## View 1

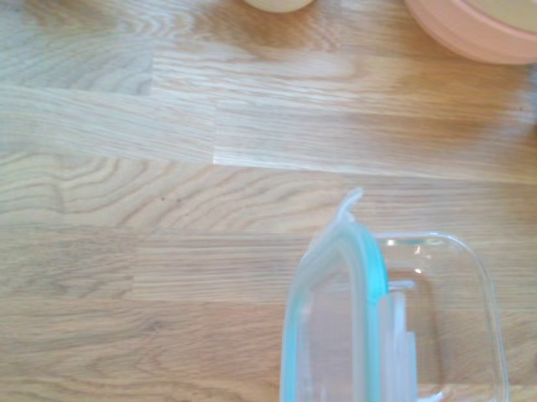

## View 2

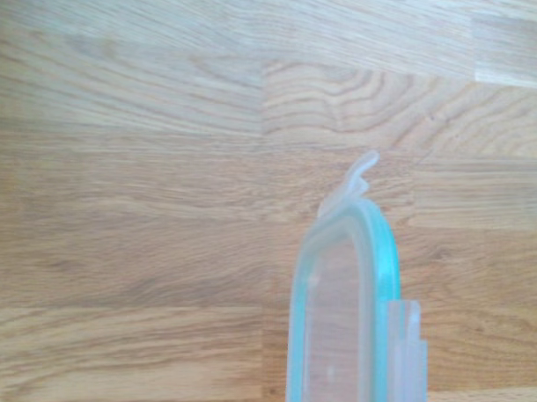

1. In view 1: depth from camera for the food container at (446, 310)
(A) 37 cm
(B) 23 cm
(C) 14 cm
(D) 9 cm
(A)
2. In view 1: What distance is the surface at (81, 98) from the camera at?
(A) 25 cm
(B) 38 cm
(B)
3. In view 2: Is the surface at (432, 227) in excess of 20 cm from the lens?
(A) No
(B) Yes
(B)
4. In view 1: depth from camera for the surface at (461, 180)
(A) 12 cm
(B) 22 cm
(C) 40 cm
(C)
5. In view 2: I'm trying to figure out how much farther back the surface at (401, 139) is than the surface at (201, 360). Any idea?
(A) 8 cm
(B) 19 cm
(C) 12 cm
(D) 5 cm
(D)
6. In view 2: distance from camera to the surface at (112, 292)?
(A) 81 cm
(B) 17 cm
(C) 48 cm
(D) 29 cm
(D)
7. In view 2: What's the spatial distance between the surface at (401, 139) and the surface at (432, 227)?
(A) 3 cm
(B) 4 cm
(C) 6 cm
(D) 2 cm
(C)
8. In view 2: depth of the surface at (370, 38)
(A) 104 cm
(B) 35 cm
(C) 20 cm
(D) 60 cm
(B)
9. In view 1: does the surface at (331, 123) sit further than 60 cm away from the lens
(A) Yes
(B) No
(B)
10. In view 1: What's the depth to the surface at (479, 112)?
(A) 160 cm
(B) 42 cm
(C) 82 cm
(B)
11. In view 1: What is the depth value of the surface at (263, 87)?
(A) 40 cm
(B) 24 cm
(A)
